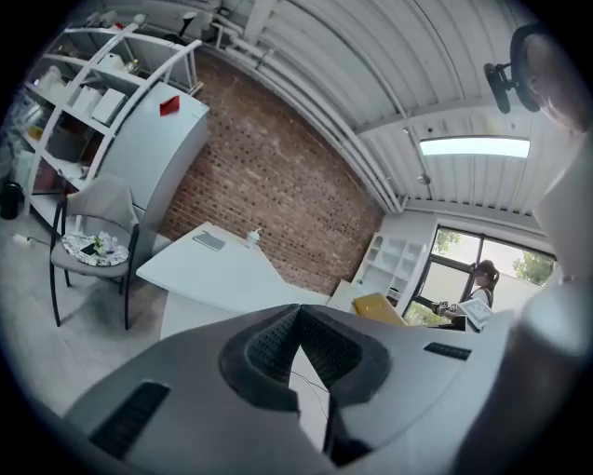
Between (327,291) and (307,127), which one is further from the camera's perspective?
(327,291)

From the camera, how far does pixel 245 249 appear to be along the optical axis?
111.9cm

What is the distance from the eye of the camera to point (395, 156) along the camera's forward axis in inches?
73.34

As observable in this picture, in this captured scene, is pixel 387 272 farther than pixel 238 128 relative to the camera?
Yes

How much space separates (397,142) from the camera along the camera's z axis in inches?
62.60

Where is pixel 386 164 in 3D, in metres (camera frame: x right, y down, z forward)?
(1.623, -1.312, 2.093)

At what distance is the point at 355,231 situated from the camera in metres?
2.63

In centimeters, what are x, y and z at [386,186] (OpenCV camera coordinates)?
(159.5, -89.4, 214.7)

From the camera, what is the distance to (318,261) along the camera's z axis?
7.719 ft

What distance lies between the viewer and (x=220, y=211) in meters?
1.47

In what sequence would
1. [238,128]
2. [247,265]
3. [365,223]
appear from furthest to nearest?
[365,223], [238,128], [247,265]

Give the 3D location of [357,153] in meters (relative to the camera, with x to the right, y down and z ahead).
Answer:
(0.925, -1.271, 1.824)

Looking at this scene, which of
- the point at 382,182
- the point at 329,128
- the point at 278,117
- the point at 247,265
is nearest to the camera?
the point at 247,265

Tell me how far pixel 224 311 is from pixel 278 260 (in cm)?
162.5

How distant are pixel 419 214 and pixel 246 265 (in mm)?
3413

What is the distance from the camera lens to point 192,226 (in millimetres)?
1355

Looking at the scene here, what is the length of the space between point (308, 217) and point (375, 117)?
173.3 cm

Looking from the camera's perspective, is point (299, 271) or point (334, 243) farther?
point (334, 243)

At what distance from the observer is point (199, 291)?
338 mm

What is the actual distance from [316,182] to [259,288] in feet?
5.92

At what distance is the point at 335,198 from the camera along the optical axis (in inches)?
87.73

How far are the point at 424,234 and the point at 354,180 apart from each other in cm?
182.8

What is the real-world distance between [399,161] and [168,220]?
3.41m
